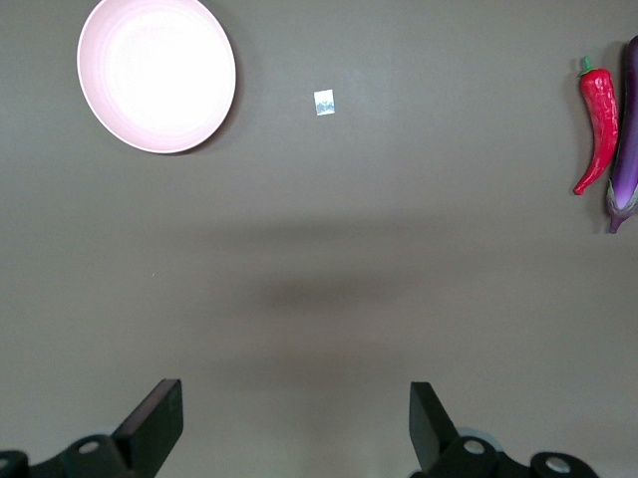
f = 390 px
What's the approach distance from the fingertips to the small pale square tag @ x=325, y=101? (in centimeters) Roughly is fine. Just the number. 37
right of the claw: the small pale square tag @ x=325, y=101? yes
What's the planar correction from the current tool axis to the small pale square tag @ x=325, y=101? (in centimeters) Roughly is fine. 1 right; 22 up
